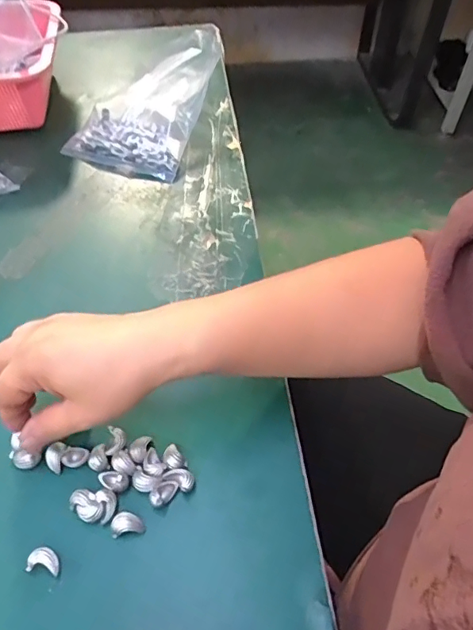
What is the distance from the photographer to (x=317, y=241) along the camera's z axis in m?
1.55

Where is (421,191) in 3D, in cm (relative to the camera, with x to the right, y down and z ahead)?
(64.3, -42.8, 167.0)

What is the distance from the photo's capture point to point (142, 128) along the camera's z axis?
548 millimetres

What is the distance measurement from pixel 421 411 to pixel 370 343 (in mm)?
154

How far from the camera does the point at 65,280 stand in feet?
1.41

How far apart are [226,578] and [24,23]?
606 millimetres

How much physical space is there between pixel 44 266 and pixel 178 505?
25.5 cm

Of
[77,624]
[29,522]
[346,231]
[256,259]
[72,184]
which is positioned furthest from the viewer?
[346,231]

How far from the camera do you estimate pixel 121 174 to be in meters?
0.53

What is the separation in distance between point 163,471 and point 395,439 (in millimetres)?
227

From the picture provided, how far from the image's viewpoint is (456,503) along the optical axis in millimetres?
218

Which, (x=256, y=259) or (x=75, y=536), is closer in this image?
(x=75, y=536)

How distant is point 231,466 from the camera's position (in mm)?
325

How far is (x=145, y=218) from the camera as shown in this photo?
478 mm

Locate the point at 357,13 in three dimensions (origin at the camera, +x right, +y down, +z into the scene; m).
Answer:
(0.438, -1.092, 1.741)

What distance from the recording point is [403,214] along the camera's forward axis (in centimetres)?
164.4

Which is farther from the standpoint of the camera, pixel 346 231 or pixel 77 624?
pixel 346 231

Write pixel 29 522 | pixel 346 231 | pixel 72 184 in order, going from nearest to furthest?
pixel 29 522
pixel 72 184
pixel 346 231

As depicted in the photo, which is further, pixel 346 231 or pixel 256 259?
pixel 346 231

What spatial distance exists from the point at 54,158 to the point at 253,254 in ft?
0.90

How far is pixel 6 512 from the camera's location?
0.31 metres

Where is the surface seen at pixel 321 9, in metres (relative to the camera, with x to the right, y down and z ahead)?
(0.321, -1.148, 1.812)

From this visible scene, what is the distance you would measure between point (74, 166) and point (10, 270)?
0.16 m
